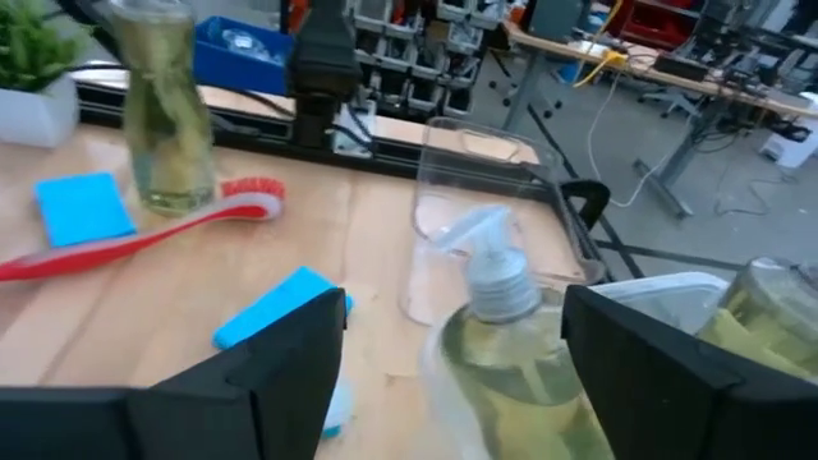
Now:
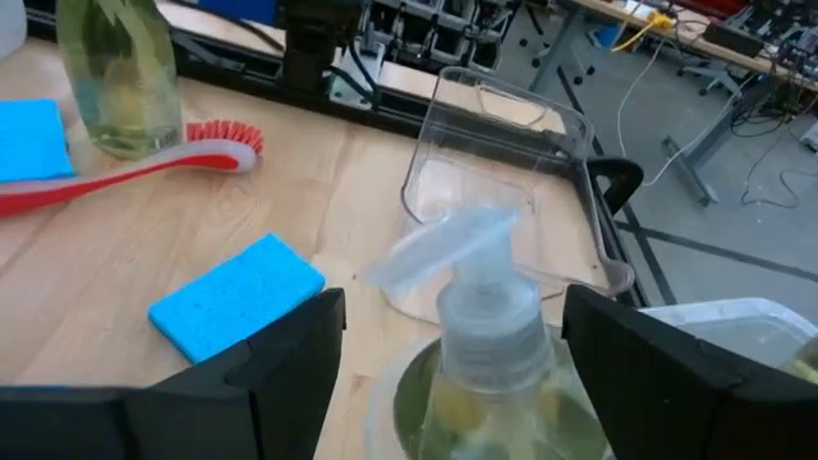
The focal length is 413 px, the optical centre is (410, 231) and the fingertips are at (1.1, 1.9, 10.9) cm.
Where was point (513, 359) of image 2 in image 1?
[513, 300]
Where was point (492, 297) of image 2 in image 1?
[497, 259]
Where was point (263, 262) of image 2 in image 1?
[301, 289]
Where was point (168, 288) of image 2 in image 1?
[225, 316]
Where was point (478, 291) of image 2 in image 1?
[488, 256]
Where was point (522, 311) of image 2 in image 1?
[515, 265]
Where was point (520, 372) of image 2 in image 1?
[519, 308]
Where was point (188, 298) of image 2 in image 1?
[244, 323]
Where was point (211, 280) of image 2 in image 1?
[260, 307]
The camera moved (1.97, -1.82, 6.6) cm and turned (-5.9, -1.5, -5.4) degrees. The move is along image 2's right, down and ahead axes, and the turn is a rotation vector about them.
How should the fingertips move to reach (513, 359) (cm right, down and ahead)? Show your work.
Same point in image 1: (513, 300)
Lens distortion: small
Without the rotation = (513, 300) rotated by (5.9, 1.5, 5.4) degrees = (518, 267)
Shift in y = 267 − 359 = -92 px
Pixels from centre = 267 − 231 = 36 px
Depth = (focal length × move down − pixels from centre × move ahead) / shift = (413 × (-1.82) − 36 × 6.6) / (-92) = (-751.66 − 237.6) / (-92) = -989.26 / (-92) = 10.8 cm
Right of the camera = (x − centre x) × depth / focal length = (513 − 410) × 10.8 / 413 = 2.7 cm
Down from the camera = (y − centre y) × depth / focal length = (359 − 231) × 10.8 / 413 = 3.3 cm
From the fingertips = (right, down, depth) − fingertips = (2.7, 3.3, 10.8) − (1.1, 1.9, 10.9) = (1.6, 1.4, -0.1) cm
Between the fingers? maybe
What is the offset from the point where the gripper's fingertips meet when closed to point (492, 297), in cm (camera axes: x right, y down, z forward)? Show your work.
Same point in image 1: (497, 259)
Lens distortion: small
Without the rotation = (497, 259) rotated by (5.9, 1.5, 5.4) degrees = (507, 225)
Shift in y = 225 − 297 = -72 px
Pixels from centre = 225 − 231 = -6 px
Depth = (focal length × move down − pixels from centre × move ahead) / shift = (413 × (-1.82) − (-6) × 6.6) / (-72) = (-751.66 − (-39.6)) / (-72) = -712.06 / (-72) = 9.9 cm
Right of the camera = (x − centre x) × depth / focal length = (492 − 410) × 9.9 / 413 = 2.0 cm
Down from the camera = (y − centre y) × depth / focal length = (297 − 231) × 9.9 / 413 = 1.6 cm
From the fingertips = (right, down, depth) − fingertips = (2.0, 1.6, 9.9) − (1.1, 1.9, 10.9) = (0.9, -0.3, -1.0) cm
Between the fingers? yes
